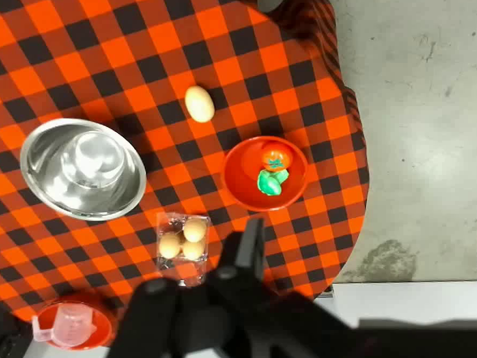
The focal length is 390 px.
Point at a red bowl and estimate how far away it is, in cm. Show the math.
Pixel: (242, 168)
Endpoints: (221, 173), (306, 173)
Span in pixels = 306 − 221 = 85 px
Physical span ≈ 15.5 cm
Distance from the camera = focal length × physical span / span in pixels = 390 × 15.5 / 85 = 71.1 cm
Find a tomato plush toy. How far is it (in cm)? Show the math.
Pixel: (277, 154)
Endpoints: (262, 156), (292, 156)
Span in pixels = 292 − 262 = 30 px
Physical span ≈ 5.7 cm
Distance from the camera = focal length × physical span / span in pixels = 390 × 5.7 / 30 = 74.1 cm
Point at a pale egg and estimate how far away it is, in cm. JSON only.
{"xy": [170, 240], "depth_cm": 80.4}
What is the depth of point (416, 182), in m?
1.70
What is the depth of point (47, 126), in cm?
61.7
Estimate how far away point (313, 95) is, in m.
0.71
